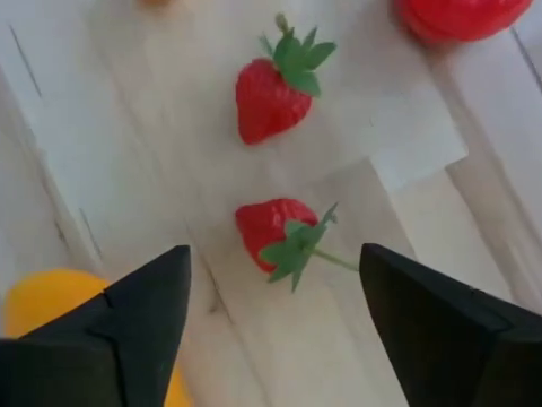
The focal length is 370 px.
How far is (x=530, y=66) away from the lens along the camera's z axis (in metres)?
0.18

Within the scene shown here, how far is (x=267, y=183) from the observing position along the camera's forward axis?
0.17 metres

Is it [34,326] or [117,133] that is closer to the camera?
[34,326]

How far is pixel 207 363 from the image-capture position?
16.5 cm

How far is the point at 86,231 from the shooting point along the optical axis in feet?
0.53

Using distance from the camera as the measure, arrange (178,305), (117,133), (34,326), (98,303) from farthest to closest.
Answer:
1. (117,133)
2. (34,326)
3. (178,305)
4. (98,303)

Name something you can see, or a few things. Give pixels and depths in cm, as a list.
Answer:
- strawberry (280, 239): 14.0 cm

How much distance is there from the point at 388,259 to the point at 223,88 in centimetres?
11.0

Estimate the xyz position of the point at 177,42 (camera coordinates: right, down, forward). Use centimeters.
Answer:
(-4.3, -7.4, 16.6)

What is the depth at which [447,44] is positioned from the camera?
0.572ft

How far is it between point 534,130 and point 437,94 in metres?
0.05

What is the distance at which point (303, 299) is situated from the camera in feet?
0.55

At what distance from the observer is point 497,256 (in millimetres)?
175

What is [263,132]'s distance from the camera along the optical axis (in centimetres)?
15.3

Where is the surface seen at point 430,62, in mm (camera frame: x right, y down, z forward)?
(74, -65, 174)

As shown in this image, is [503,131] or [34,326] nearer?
[34,326]

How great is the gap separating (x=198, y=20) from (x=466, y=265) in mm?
166

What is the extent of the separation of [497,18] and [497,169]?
0.07 metres
